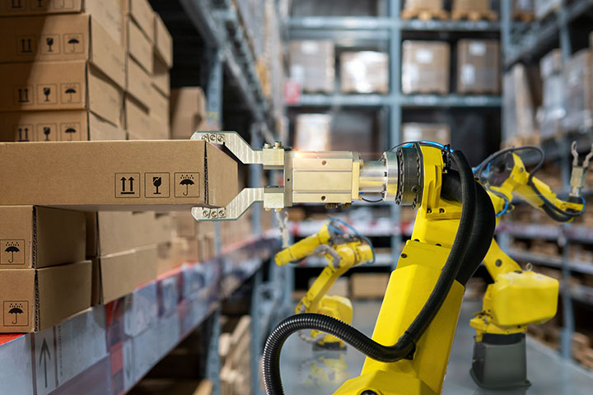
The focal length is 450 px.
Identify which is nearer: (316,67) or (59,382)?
(59,382)

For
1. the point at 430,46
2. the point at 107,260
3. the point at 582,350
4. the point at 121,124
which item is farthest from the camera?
the point at 430,46

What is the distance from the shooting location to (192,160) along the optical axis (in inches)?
25.0

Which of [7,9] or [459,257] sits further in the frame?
[7,9]

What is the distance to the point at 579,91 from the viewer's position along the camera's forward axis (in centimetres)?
400

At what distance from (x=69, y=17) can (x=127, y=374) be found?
851mm

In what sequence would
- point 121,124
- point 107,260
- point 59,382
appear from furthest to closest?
point 121,124, point 107,260, point 59,382

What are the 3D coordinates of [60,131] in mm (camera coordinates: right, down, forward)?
(-514, -144, 988)

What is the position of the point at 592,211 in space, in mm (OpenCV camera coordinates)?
(2573, 125, 3945)

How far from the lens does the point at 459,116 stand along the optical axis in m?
6.25

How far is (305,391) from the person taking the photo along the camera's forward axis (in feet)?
2.48

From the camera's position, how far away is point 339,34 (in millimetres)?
6441

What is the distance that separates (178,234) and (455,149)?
52.7 inches

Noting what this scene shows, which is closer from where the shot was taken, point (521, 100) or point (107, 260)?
point (107, 260)

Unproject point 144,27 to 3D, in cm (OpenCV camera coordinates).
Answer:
(-45, -51, 136)

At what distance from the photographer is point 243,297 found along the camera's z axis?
13.1 ft

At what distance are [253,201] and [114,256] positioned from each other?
0.49 meters

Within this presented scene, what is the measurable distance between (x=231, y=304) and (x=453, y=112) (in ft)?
13.7

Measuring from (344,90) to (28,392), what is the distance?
18.7 feet

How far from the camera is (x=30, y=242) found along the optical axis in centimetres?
73

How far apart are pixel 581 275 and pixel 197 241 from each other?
13.7 feet

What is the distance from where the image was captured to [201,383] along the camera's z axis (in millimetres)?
2242

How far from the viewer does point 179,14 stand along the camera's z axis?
2178 millimetres
